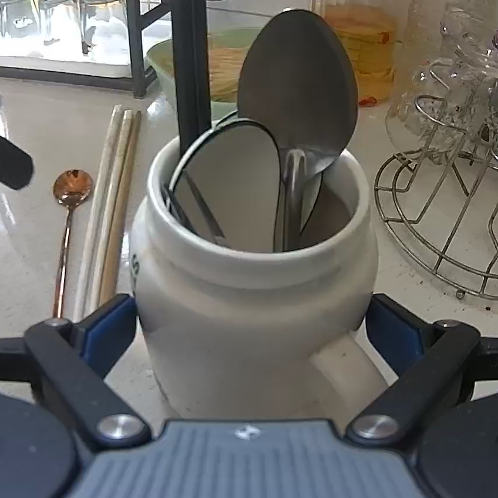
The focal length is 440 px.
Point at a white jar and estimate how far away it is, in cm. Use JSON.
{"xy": [250, 336], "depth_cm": 9.9}
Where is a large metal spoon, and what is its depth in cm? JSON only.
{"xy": [296, 78], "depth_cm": 11.3}
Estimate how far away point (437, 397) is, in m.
0.064
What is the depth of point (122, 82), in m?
0.416
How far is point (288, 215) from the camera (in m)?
0.125
